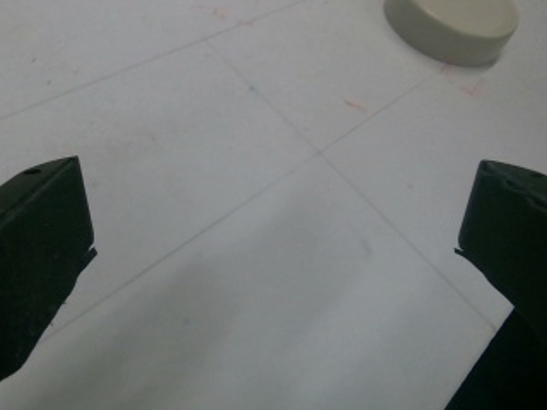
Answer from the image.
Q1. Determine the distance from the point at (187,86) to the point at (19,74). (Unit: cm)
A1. 7.7 cm.

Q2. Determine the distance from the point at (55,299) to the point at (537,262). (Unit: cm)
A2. 9.1 cm.

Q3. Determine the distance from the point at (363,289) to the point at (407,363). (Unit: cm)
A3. 3.1 cm.

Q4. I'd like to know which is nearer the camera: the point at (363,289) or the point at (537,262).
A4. The point at (537,262).

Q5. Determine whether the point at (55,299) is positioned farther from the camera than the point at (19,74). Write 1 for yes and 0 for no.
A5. 0

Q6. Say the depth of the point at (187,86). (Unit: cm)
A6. 18.4 cm.

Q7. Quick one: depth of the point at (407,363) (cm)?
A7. 14.5 cm.

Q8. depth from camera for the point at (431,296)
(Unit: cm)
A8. 16.1 cm.

